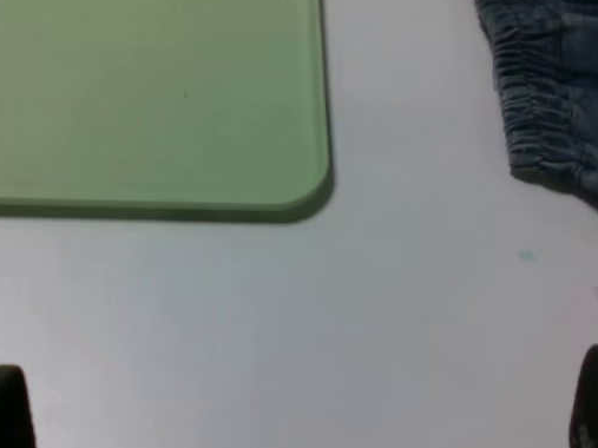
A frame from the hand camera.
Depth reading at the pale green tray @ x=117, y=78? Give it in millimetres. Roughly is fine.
~377 mm.

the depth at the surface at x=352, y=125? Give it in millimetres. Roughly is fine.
~393 mm.

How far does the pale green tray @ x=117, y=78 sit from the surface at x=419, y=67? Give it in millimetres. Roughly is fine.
~172 mm.

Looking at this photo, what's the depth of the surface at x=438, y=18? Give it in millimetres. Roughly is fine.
~444 mm.

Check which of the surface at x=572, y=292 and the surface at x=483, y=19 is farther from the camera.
The surface at x=483, y=19.

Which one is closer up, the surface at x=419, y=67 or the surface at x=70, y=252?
The surface at x=70, y=252.

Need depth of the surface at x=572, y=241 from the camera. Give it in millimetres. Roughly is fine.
~371 mm.

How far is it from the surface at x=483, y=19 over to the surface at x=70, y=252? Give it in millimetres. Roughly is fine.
~271 mm.

